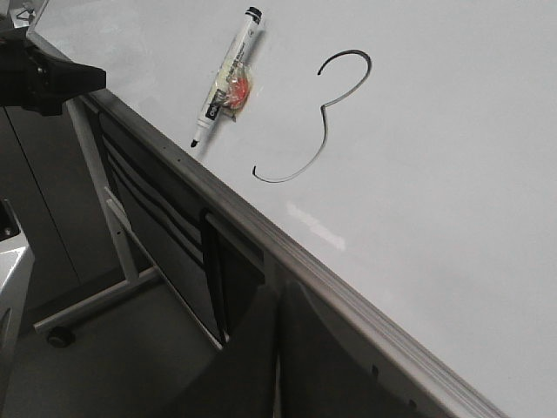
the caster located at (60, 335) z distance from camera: 129.1 centimeters
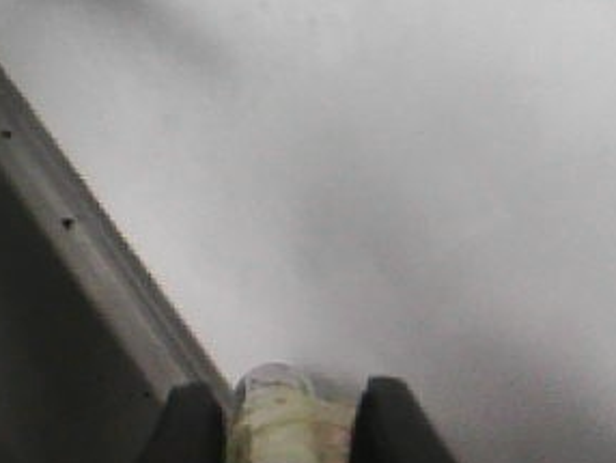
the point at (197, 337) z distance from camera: 25.6 centimeters
